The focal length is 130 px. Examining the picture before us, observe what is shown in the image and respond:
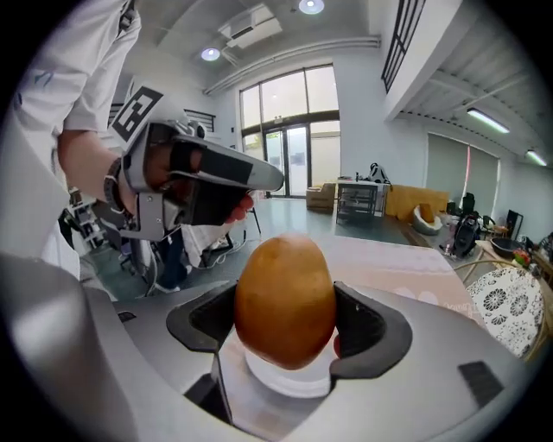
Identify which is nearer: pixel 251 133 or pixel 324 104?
pixel 324 104

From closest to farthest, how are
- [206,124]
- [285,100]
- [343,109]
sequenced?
[343,109] → [285,100] → [206,124]

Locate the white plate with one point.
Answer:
(289, 382)

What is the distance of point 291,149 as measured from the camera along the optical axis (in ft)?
12.337

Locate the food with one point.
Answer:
[285,298]

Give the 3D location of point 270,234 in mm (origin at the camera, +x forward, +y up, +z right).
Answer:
(1989, -229, -158)

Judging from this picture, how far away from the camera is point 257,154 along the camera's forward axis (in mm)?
4235

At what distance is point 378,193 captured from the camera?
2.636m

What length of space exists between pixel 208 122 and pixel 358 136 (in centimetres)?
522.5

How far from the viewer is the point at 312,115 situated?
305.7 cm

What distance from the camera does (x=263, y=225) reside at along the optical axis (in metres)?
2.303

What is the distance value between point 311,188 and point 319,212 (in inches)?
28.12

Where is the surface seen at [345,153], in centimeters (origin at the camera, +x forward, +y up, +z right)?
(293.1, 169.8, 163.4)

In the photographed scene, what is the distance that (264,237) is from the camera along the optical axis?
1.897 meters

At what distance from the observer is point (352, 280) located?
31.7 cm

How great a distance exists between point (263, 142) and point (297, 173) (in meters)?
1.569

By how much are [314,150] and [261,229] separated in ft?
9.432

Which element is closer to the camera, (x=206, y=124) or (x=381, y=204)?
(x=381, y=204)

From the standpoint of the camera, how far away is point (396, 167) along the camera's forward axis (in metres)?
2.486
